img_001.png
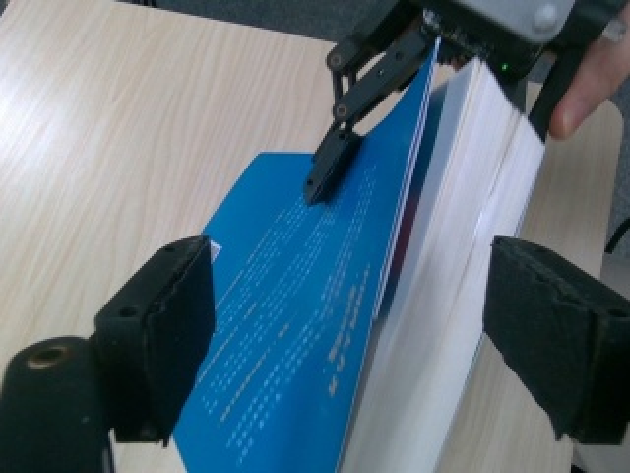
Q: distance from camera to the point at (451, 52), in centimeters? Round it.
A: Approximately 18 centimeters.
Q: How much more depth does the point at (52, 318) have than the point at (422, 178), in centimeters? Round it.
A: Approximately 19 centimeters.
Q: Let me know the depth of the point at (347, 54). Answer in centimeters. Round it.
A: Approximately 20 centimeters.
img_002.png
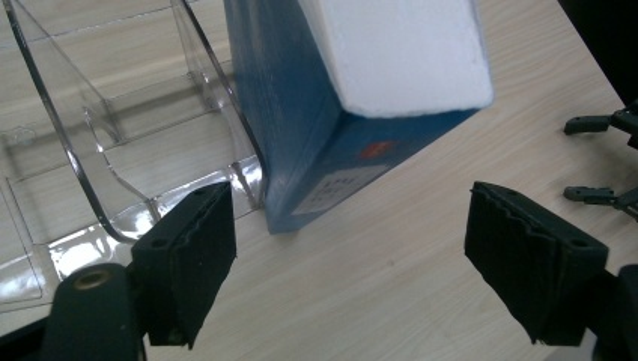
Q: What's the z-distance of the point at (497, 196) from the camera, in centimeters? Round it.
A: Approximately 9 centimeters.
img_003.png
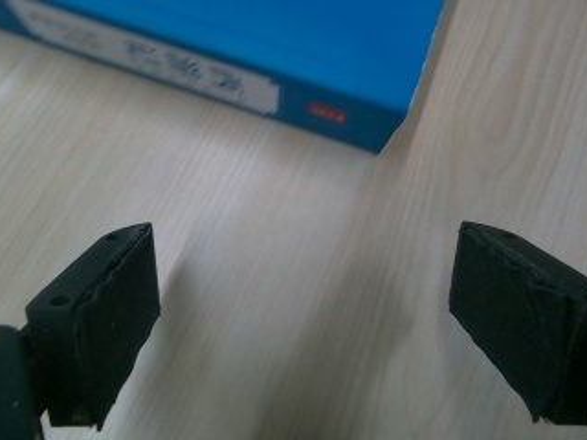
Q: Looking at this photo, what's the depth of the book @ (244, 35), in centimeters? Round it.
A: Approximately 11 centimeters.
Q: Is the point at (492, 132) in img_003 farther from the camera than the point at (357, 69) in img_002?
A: Yes.
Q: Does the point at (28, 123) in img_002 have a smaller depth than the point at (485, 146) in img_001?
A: No.
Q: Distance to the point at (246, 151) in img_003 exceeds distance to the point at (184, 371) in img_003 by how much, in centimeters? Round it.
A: Approximately 2 centimeters.
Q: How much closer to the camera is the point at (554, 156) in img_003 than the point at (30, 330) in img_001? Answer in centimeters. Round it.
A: 20 centimeters.
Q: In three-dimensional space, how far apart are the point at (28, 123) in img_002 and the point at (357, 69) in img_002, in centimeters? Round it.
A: Approximately 32 centimeters.
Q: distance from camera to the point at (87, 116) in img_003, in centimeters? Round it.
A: Approximately 13 centimeters.
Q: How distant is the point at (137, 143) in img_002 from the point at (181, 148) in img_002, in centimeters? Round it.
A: Approximately 4 centimeters.
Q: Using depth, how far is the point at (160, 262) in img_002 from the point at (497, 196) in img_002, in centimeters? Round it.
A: Approximately 8 centimeters.
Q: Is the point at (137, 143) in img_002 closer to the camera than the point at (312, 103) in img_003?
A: No.
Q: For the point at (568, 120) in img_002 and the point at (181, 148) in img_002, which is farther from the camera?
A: The point at (568, 120) in img_002.
